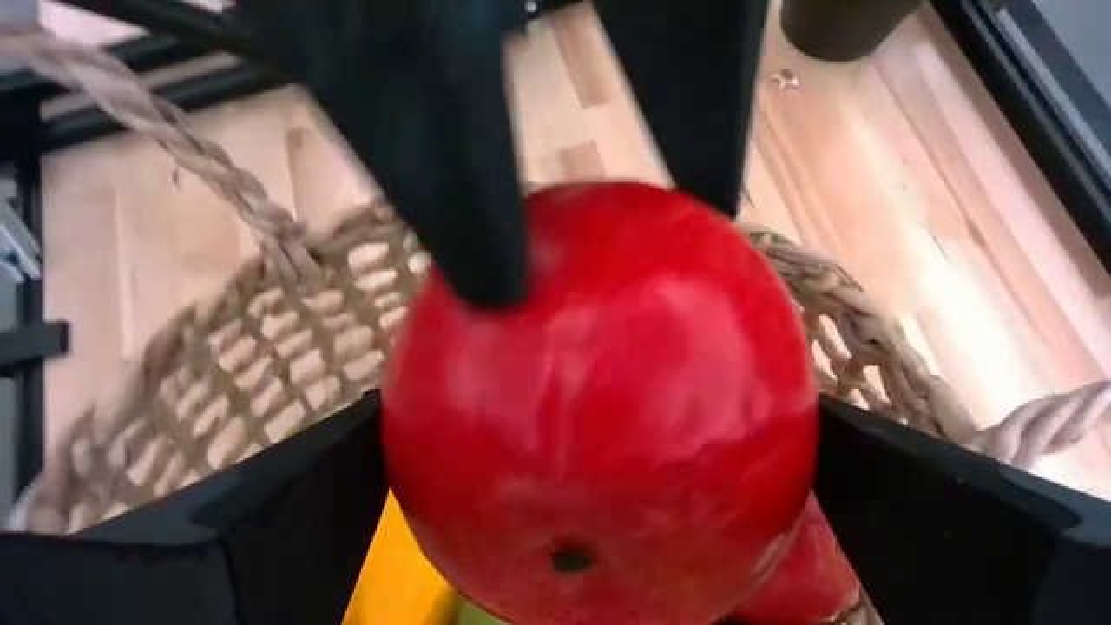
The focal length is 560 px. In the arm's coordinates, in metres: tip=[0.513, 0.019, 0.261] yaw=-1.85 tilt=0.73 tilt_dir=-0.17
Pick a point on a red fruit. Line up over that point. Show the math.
Red fruit: pixel (599, 414)
Going straight down, the gripper lands at: (604, 409)
Offset right in the image ~ 0.000 m
Offset up in the image ~ -0.006 m
Image right, in the arm's axes = (cos(yaw), sin(yaw)) = (cos(-1.85), sin(-1.85)) = (-0.276, -0.961)
Image up, in the arm's axes = (-sin(yaw), cos(yaw)) = (0.961, -0.276)
Move = offset right * image right + offset up * image up = 0.000 * (-0.276, -0.961) + (-0.006) * (0.961, -0.276) = (-0.006, 0.002) m
Target = tip + move = (0.513, 0.019) + (-0.006, 0.002) = (0.507, 0.021) m
Distance to move = sqrt((-0.006)**2 + 0.002**2) = 0.006 m
Already lined up (within 0.02 m)? 0.006 < 0.02, so yes
